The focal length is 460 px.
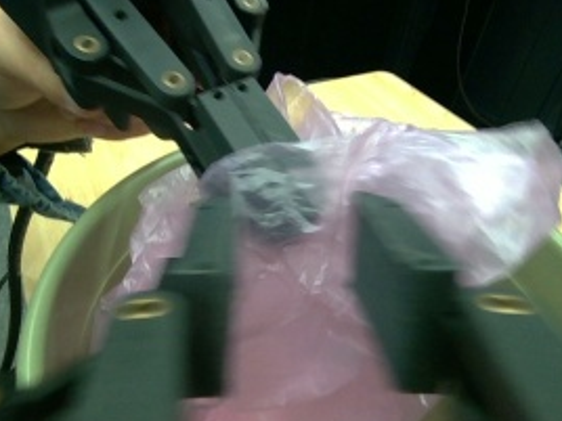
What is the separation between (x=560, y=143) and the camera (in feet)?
6.152

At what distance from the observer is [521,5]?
58.15 inches

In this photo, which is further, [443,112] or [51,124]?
[443,112]

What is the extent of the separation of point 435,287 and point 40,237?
446 mm

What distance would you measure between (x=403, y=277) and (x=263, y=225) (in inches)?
1.22

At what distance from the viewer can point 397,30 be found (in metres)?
1.645

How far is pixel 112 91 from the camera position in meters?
0.128

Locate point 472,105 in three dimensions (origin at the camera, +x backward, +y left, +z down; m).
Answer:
(-1.735, -0.718, -0.395)

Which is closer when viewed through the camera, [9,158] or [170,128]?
[170,128]

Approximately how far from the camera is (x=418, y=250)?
76 millimetres

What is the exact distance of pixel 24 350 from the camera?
136 millimetres

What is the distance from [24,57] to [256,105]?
0.312ft

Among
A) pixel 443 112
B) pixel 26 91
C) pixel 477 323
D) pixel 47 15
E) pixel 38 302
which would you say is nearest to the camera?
pixel 477 323

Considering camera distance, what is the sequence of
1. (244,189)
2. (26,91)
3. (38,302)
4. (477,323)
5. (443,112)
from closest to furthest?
(477,323), (244,189), (38,302), (26,91), (443,112)

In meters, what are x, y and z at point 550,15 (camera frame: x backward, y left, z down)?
(-1.453, -0.847, -0.615)

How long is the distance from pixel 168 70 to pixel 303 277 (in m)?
0.070

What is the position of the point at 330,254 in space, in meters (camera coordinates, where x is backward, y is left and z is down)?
(-0.097, -0.010, 0.009)

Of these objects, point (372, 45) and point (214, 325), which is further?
point (372, 45)

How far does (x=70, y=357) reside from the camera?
0.532 ft

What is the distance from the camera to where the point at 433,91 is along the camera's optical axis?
1771 mm

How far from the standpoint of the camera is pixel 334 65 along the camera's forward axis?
66.43 inches

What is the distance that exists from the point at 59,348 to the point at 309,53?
1563 mm

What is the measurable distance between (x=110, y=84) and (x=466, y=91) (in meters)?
1.801
